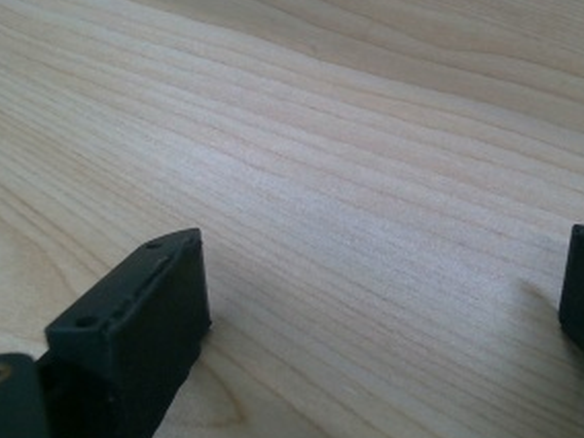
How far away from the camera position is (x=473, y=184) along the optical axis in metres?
0.116

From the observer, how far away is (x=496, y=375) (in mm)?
93

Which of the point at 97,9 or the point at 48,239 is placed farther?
the point at 97,9

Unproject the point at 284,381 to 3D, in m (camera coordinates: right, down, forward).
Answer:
(-0.001, 0.035, 0.097)

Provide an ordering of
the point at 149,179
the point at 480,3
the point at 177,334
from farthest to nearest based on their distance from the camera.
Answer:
the point at 480,3 > the point at 149,179 > the point at 177,334

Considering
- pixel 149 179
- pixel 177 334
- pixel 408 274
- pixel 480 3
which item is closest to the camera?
pixel 177 334

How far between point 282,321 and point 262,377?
0.013 metres

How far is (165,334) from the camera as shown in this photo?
0.075 m

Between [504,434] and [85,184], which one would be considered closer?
[504,434]

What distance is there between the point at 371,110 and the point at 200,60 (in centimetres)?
5.8

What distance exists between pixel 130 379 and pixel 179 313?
0.054 ft

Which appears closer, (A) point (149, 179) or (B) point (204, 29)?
(A) point (149, 179)

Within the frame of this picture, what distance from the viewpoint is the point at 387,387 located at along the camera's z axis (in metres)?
0.094

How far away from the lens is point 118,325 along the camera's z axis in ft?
0.207

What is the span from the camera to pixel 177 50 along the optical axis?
0.150 metres

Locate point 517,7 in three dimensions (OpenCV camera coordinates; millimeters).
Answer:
(79, -75, 148)

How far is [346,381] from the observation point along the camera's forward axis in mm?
96

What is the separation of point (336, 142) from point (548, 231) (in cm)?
6.1

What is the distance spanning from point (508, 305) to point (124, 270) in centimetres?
8.2

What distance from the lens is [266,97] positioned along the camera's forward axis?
13.7 centimetres

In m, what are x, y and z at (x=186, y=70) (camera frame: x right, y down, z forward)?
(-0.033, -0.047, 0.145)

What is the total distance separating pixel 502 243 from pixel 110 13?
14.9cm

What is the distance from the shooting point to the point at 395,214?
11.4 centimetres
